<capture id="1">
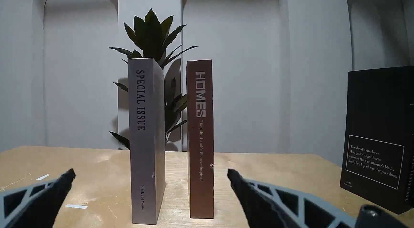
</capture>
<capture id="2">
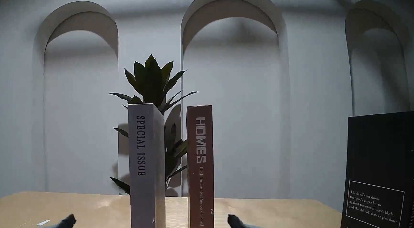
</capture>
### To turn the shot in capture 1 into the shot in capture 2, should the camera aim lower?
no

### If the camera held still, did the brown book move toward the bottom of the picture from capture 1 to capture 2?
yes

